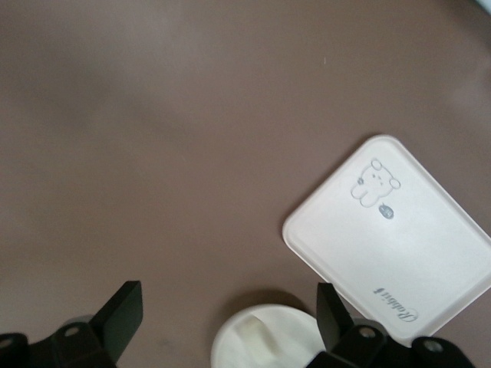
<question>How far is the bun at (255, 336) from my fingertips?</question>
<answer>37.4 cm</answer>
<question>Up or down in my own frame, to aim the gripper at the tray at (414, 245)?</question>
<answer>down</answer>
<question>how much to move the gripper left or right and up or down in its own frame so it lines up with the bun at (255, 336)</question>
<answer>right 2.2 cm, down 21.2 cm</answer>
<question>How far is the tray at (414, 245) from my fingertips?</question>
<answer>40.6 cm</answer>
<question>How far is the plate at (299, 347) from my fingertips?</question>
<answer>40.0 cm</answer>
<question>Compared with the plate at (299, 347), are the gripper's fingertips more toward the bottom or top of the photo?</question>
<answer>top</answer>
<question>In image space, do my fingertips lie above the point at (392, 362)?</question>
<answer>yes</answer>
